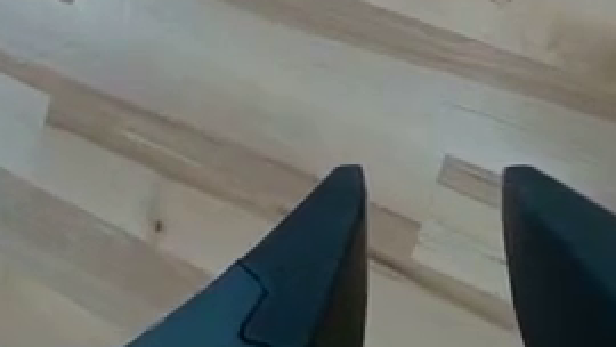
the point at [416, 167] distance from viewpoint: 28.6cm.
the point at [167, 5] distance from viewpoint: 32.2cm.
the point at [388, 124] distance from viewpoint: 28.8cm.
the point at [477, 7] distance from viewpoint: 26.5cm.
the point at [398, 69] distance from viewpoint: 28.2cm.
